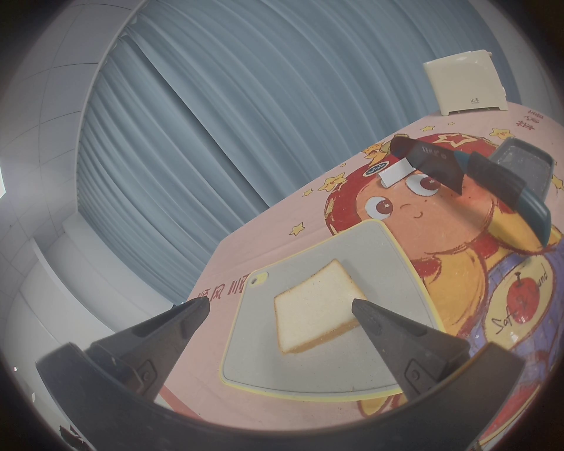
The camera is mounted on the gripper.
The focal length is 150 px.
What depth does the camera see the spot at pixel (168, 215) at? 49.7 in, roughly.
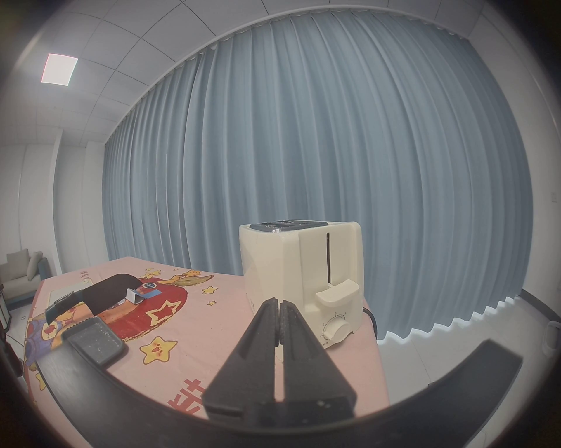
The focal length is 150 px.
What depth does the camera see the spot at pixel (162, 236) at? 49.4 in, roughly.
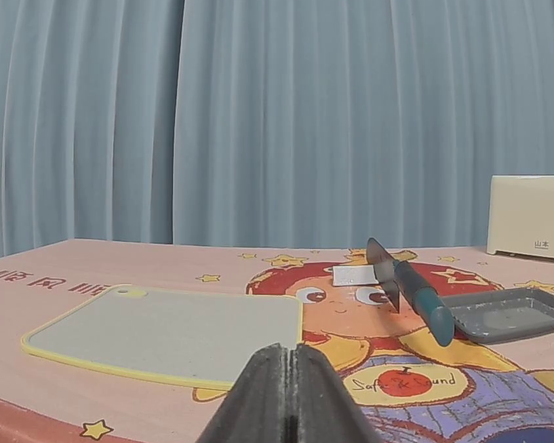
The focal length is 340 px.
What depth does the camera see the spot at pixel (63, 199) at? 51.8 in, roughly.
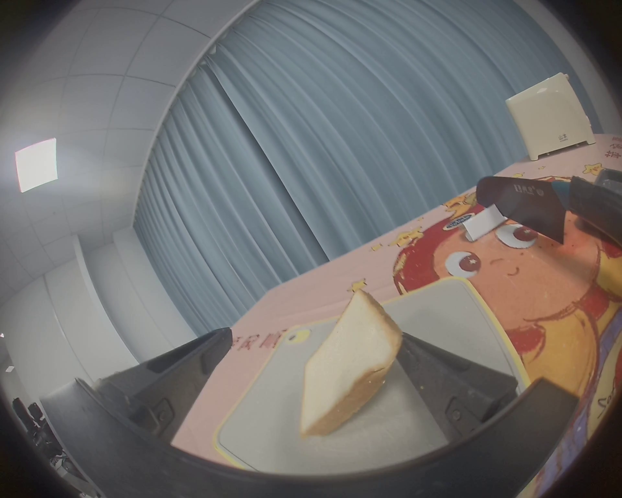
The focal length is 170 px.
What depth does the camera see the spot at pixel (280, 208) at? 41.1 in, roughly.
